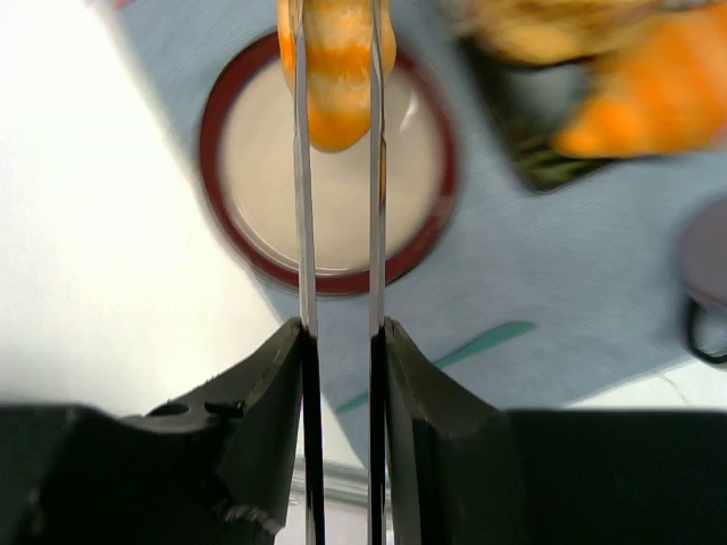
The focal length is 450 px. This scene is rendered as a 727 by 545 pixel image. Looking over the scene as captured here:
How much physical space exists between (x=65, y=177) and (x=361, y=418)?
34.4 centimetres

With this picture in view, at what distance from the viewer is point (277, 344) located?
117 millimetres

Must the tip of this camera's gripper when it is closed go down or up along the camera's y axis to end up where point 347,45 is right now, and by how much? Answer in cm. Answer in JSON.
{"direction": "up", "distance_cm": 11.1}

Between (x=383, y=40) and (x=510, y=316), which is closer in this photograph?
(x=383, y=40)

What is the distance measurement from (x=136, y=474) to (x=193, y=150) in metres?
0.36

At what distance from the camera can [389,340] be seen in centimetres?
12.1

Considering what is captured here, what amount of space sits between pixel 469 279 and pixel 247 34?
25.3 cm

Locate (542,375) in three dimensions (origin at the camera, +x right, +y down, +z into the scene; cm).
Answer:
(15.0, 8.1, 37.3)

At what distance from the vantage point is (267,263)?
1.215ft

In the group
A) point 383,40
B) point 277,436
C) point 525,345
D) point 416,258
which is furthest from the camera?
point 525,345

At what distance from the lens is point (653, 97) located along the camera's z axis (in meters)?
0.25

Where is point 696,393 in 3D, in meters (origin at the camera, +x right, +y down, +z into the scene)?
(0.274, 0.094, 0.362)

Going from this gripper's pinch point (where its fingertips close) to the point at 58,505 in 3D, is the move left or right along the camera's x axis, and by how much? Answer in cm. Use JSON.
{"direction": "left", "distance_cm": 1.6}

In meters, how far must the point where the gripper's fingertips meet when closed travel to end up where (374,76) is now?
0.11

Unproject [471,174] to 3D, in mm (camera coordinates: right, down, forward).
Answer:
(81, -79, 333)

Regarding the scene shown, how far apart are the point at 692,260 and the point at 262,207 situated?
32.0 cm

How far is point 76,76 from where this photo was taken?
36.4 centimetres

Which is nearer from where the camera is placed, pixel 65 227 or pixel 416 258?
pixel 416 258

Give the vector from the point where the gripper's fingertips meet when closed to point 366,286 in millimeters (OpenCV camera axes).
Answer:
(8, -11, 210)

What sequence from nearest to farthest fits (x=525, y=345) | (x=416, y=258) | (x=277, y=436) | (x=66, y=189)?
(x=277, y=436), (x=416, y=258), (x=525, y=345), (x=66, y=189)

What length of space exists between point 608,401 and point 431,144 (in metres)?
0.26

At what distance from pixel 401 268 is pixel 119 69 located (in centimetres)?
27.9

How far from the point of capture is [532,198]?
1.086 ft

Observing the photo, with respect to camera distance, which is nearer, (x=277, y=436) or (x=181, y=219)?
(x=277, y=436)

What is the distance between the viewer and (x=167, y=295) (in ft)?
1.34

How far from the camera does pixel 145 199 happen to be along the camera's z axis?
15.18 inches

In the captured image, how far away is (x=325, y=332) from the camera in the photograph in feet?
1.28
